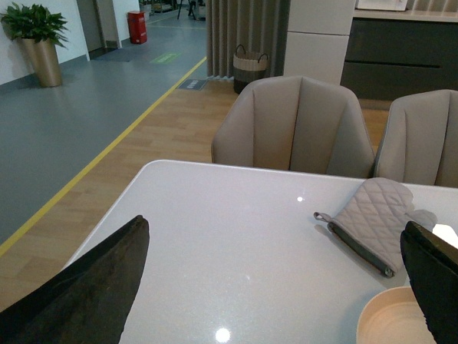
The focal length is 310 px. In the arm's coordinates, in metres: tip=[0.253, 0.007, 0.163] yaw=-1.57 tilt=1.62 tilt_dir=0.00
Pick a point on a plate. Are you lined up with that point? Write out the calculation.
Plate: pixel (391, 319)
Spot straight below the gripper: below the picture
Gap right in the picture ≈ 0.210 m
Gap up in the picture ≈ 0.199 m
Picture right, in the arm's axes = (cos(yaw), sin(yaw)) = (cos(-1.57), sin(-1.57)) = (0.001, -1.000)
Picture up, in the arm's axes = (-sin(yaw), cos(yaw)) = (1.000, 0.001)
Move = gap right × picture right + gap up × picture up = 0.210 × (0.001, -1.000) + 0.199 × (1.000, 0.001) = (0.199, -0.210) m
Target = tip + move = (0.253, 0.007) + (0.199, -0.210) = (0.452, -0.203) m
Distance to move = √(0.199² + (-0.210)²) = 0.289 m
Lined up (within 0.02 m)? 0.289 ≥ 0.02, so no
